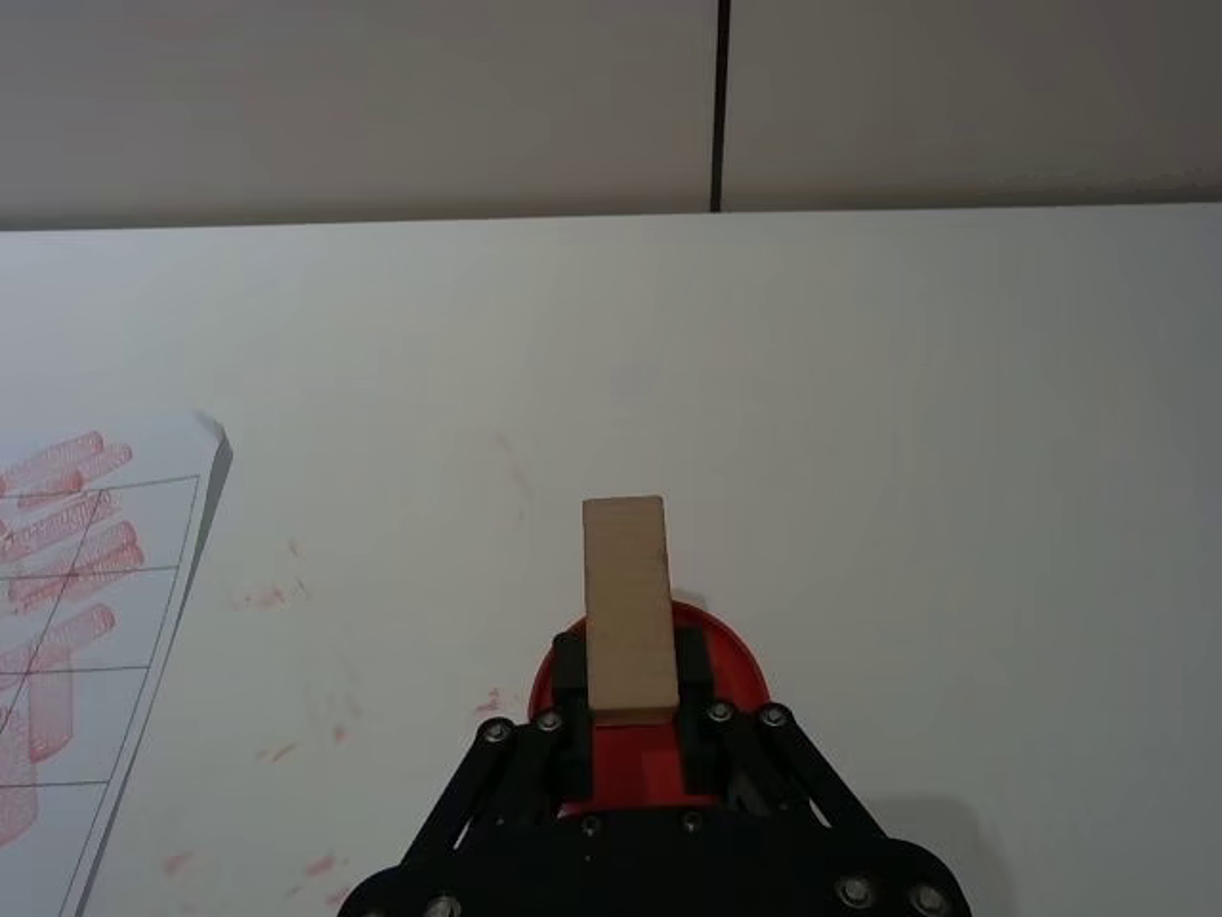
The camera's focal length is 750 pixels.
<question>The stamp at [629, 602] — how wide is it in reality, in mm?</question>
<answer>19</answer>
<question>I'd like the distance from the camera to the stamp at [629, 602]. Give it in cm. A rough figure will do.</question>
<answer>16</answer>
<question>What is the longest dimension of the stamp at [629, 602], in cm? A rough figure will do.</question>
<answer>5</answer>
